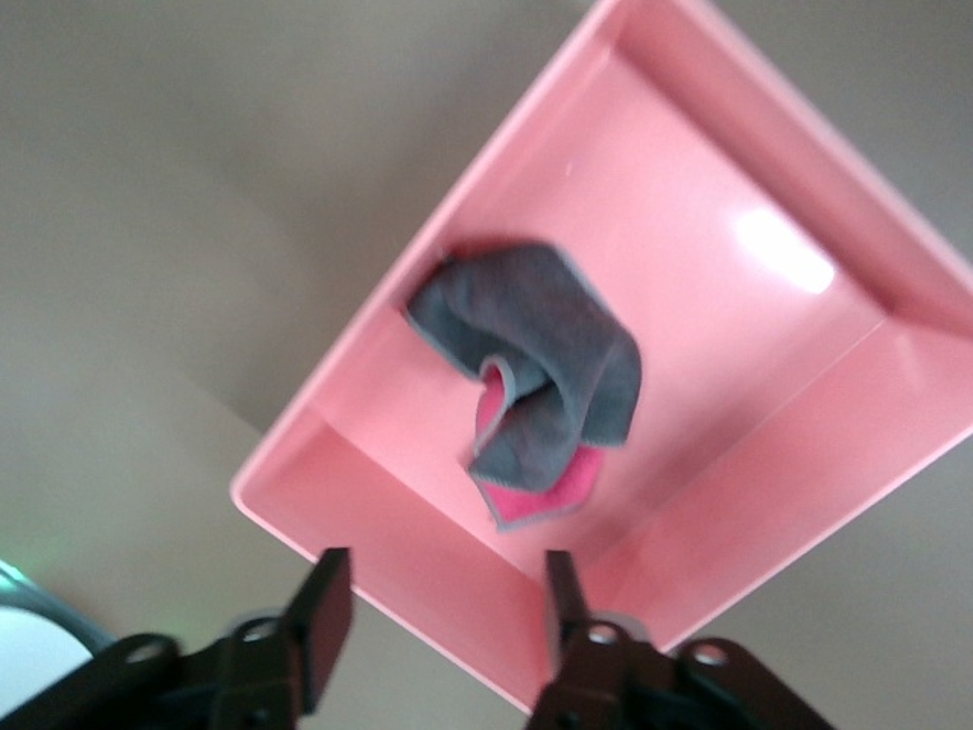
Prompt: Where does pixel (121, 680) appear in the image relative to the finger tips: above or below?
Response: below

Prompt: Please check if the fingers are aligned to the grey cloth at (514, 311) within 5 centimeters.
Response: no

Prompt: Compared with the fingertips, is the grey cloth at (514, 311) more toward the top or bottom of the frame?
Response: top

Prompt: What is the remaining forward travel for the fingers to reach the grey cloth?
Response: approx. 16.6 centimeters

